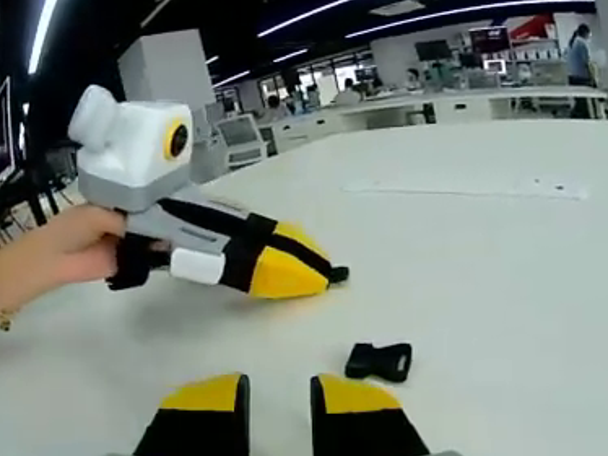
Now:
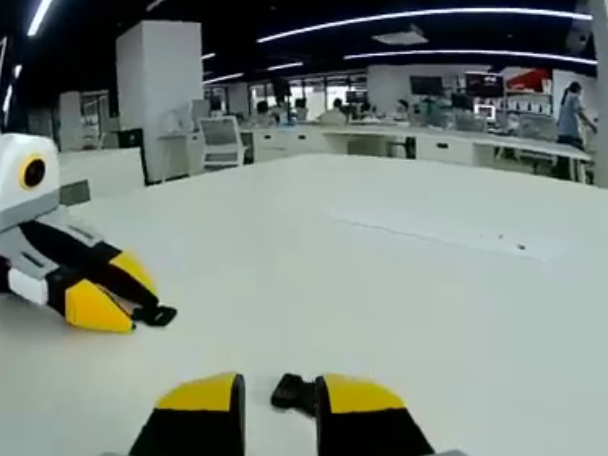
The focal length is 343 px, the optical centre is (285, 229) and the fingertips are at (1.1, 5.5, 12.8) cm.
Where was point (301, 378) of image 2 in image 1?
[373, 346]
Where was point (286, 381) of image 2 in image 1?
[358, 351]
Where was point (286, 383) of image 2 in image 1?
[358, 353]
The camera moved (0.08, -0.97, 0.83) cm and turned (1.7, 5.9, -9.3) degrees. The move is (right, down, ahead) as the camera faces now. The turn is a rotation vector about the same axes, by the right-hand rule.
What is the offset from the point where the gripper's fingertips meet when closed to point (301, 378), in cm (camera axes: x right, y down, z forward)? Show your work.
In image 1: (373, 346)
Lens distortion: too large to triangulate
Estimated depth ≈ 15.4 cm
Right of the camera ≈ 0.8 cm
Down from the camera ≈ 7.2 cm
Offset = (right, down, depth) − fingertips = (0.8, 7.2, 15.4) − (1.1, 5.5, 12.8) = (-0.3, 1.7, 2.6) cm
Would the fingertips close on that exact spot? no
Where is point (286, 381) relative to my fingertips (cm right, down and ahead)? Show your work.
In image 1: (358, 351)
Lens distortion: too large to triangulate
Estimated depth ≈ 15.1 cm
Right of the camera ≈ 0.1 cm
Down from the camera ≈ 7.2 cm
Offset = (right, down, depth) − fingertips = (0.1, 7.2, 15.1) − (1.1, 5.5, 12.8) = (-1.0, 1.7, 2.3) cm
Would the fingertips close on that exact spot? no
